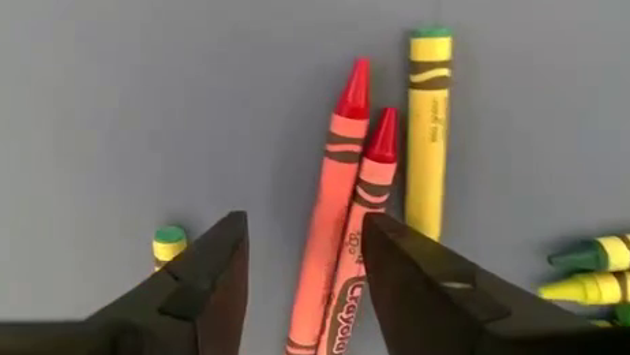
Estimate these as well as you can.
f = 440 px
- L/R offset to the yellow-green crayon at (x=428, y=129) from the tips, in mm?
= right 27
